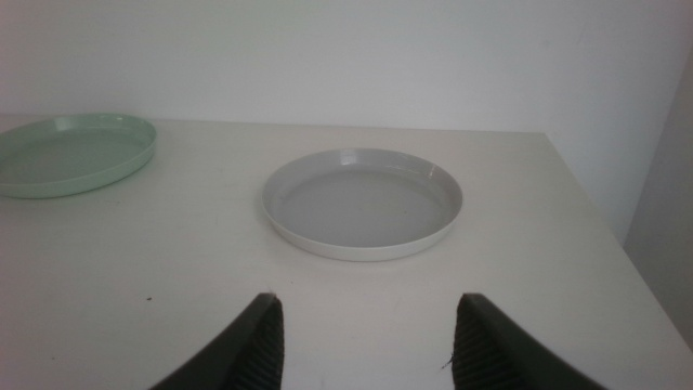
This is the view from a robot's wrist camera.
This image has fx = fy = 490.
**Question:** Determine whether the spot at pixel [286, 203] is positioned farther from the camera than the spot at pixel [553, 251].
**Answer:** yep

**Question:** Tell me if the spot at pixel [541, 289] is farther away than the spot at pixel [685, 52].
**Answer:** nope

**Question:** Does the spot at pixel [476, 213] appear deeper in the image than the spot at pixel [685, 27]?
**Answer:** nope

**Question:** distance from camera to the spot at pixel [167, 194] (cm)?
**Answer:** 49.0 cm

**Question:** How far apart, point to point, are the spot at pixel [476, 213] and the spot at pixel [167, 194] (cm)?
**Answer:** 30.2 cm

